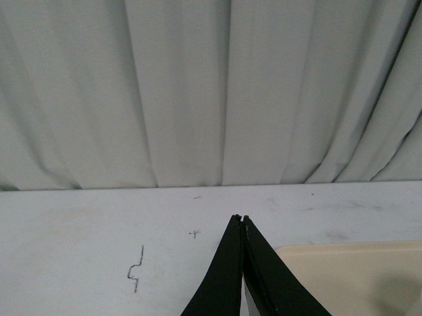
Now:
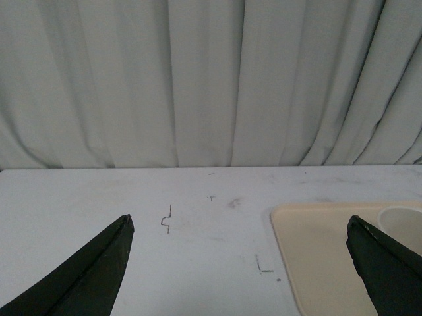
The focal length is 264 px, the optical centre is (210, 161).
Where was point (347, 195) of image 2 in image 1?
[365, 228]
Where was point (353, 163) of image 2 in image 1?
[371, 179]
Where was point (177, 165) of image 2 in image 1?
[156, 185]
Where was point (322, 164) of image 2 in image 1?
[333, 181]
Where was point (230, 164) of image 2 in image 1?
[221, 184]
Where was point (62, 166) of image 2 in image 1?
[18, 188]
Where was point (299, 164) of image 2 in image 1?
[305, 181]
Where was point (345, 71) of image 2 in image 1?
[370, 71]
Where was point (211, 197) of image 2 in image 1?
[195, 232]
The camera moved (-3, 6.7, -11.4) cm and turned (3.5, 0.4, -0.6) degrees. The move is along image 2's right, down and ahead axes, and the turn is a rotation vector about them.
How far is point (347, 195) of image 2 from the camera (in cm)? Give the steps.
Same point in image 1: (365, 228)
Lens distortion: small
Without the rotation = (365, 228) rotated by (-3.5, -0.4, 0.6) degrees = (364, 247)
Shift in y = 247 − 195 = 52 px
Pixels from centre = 247 − 161 = 86 px
Depth = (focal length × move down − pixels from centre × move ahead) / shift = (264 × 6.7 − 86 × (-11.4)) / 52 = (1768.8 − (-980.4)) / 52 = 2749.2 / 52 = 52.9 cm
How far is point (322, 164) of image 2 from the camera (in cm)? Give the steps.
Same point in image 1: (333, 181)
Lens distortion: small
Without the rotation = (333, 181) rotated by (-3.5, -0.4, 0.6) degrees = (331, 199)
Shift in y = 199 − 164 = 35 px
Pixels from centre = 199 − 161 = 38 px
Depth = (focal length × move down − pixels from centre × move ahead) / shift = (264 × 6.7 − 38 × (-11.4)) / 35 = (1768.8 − (-433.2)) / 35 = 2202 / 35 = 62.9 cm
